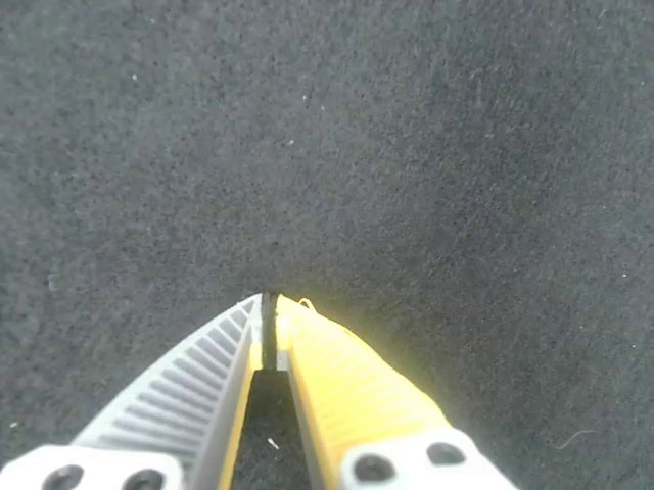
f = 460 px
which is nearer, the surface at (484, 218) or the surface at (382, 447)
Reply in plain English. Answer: I'd say the surface at (382, 447).
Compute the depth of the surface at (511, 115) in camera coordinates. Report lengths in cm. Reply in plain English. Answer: 16.0 centimeters.
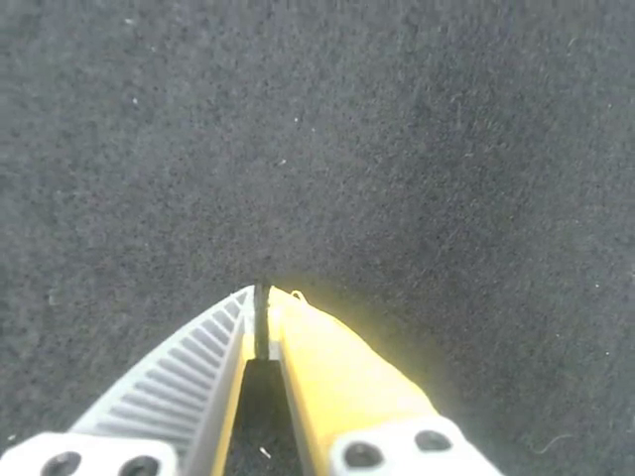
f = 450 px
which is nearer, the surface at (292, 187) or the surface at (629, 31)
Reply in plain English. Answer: I'd say the surface at (292, 187).
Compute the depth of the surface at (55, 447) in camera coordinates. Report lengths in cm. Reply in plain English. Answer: 7.0 centimeters.
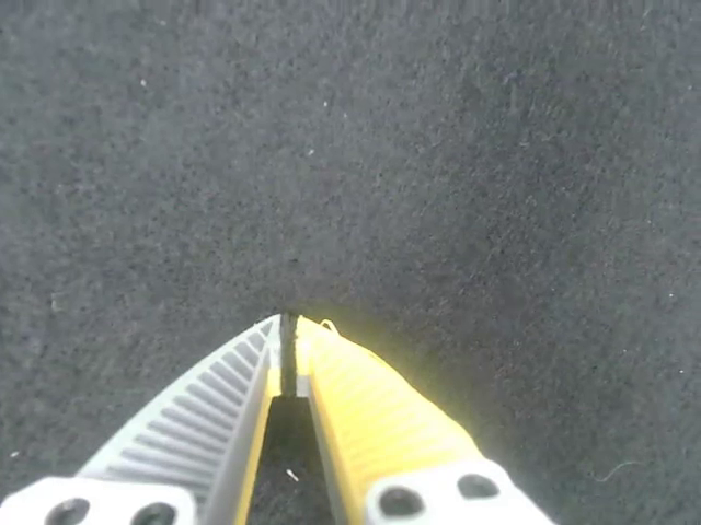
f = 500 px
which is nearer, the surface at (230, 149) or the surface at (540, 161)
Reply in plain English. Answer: I'd say the surface at (230, 149).
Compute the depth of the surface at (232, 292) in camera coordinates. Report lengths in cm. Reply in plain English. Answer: 13.3 centimeters.
